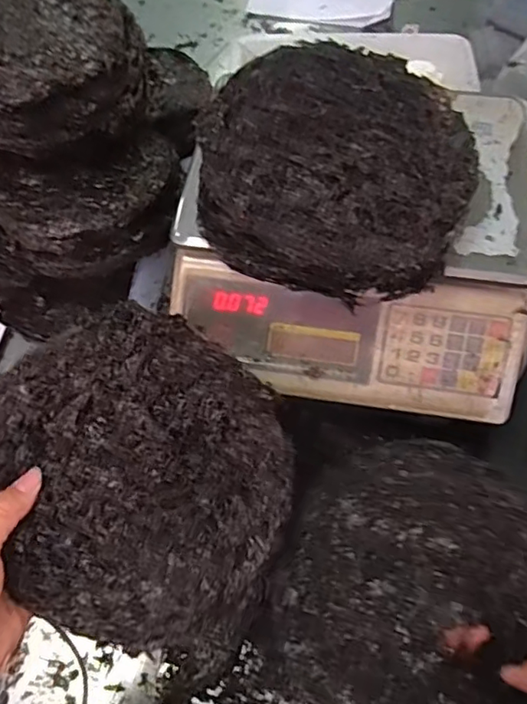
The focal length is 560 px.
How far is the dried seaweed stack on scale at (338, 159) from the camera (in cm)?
45.0
